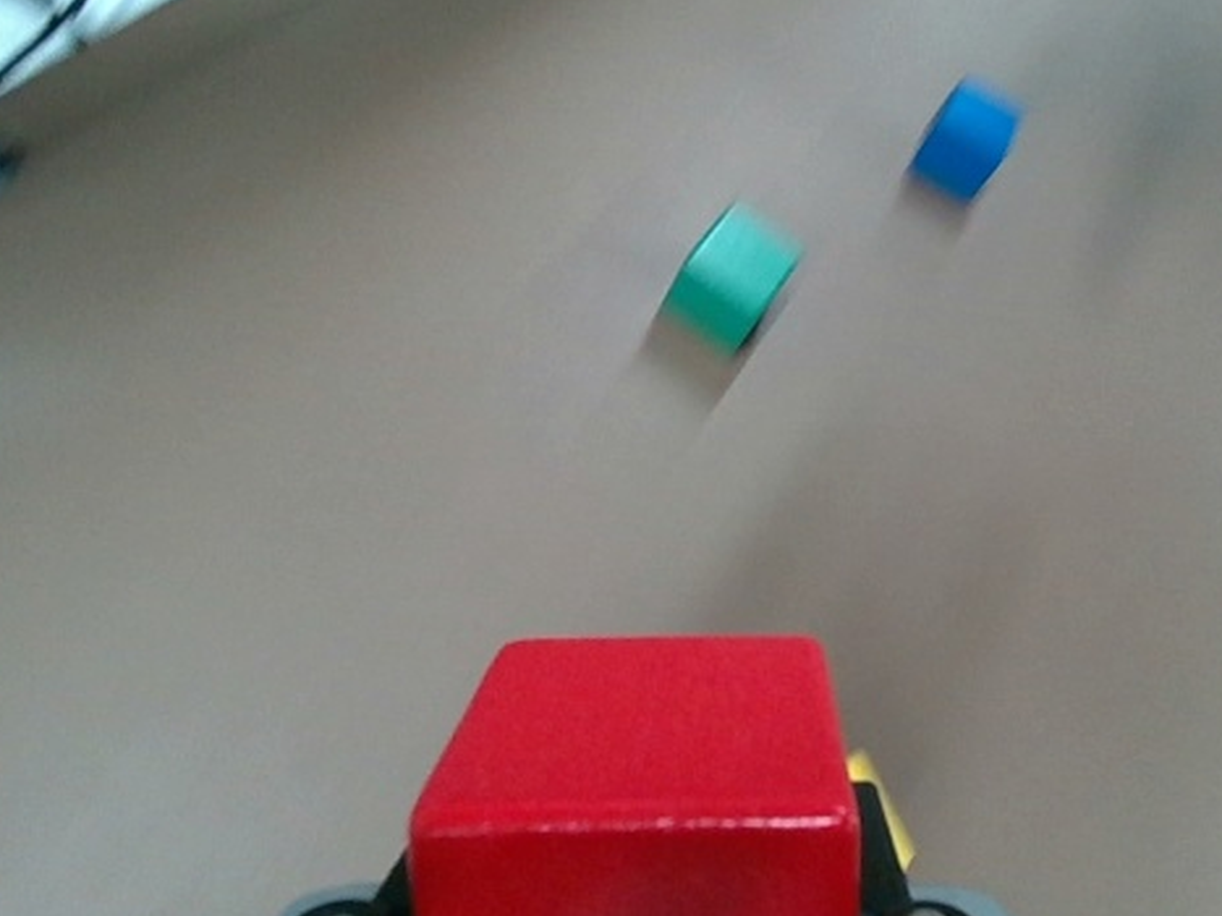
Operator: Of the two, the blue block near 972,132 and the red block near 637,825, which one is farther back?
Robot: blue block
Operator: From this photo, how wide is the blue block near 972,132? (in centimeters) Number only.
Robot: 5.4
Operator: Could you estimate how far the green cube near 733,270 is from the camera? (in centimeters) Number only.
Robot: 55.5
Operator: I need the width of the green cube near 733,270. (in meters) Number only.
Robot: 0.051
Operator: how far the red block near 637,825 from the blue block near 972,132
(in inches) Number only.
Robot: 26.8
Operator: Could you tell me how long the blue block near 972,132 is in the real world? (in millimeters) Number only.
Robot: 78
